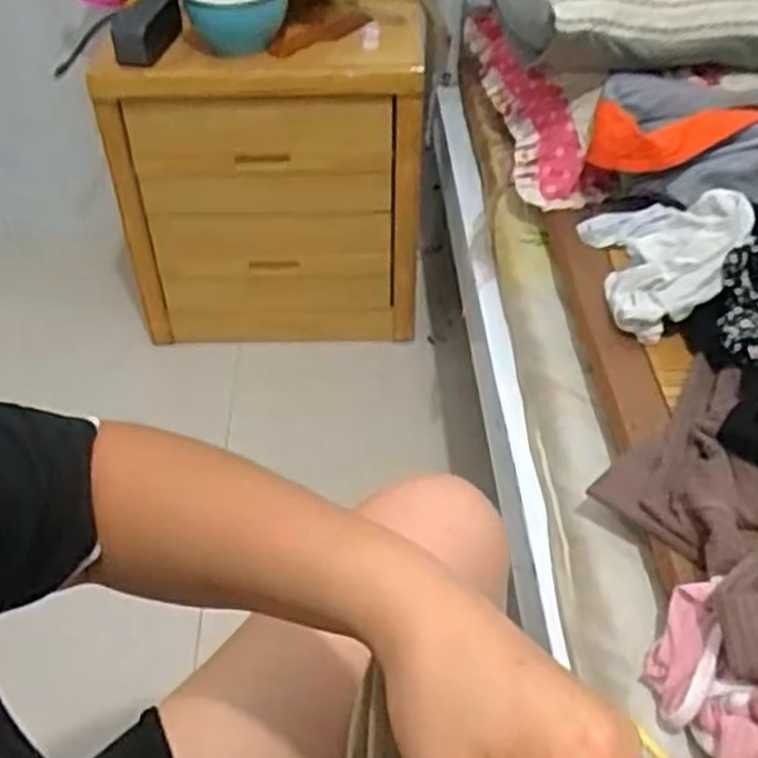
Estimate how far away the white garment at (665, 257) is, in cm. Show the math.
Endpoints: (604, 286), (754, 224)
Actual span: about 16.4 cm
Span in pixels = sqrt((754 - 604)^2 + (286 - 224)^2) = 162 px
Focal length: about 840 px
Depth = focal length * actual span / span in pixels = 840 * 16.4 / 162 = 85.0 cm
